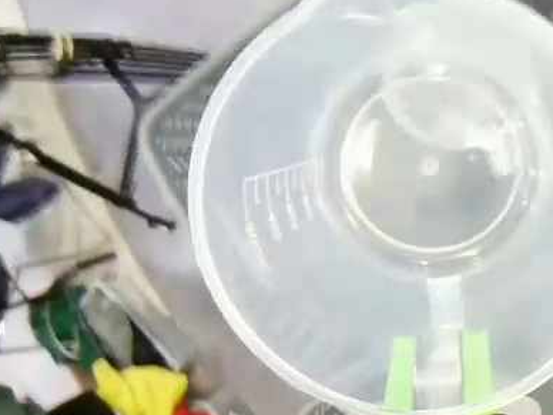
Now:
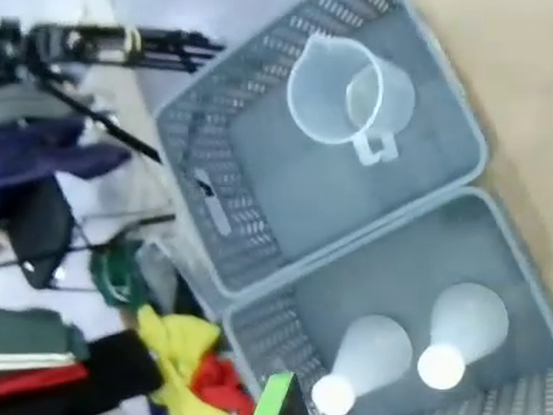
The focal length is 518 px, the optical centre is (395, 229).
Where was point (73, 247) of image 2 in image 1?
[10, 303]
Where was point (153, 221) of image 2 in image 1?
[92, 263]
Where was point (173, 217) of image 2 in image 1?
[113, 255]
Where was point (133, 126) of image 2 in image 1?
[61, 154]
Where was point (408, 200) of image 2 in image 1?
hidden
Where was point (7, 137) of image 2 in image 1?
out of view
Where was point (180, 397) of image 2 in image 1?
out of view
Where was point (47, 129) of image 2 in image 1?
out of view
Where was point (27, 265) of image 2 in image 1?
out of view
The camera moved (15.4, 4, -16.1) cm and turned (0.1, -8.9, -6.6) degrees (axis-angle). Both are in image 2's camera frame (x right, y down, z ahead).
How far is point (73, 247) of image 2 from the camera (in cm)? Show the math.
Match in image 1: (10, 303)
Lens distortion: too large to triangulate
Estimated depth ≈ 148.4 cm
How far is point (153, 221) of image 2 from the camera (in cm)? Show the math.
Match in image 1: (92, 263)
Lens distortion: too large to triangulate
Estimated depth ≈ 175.3 cm
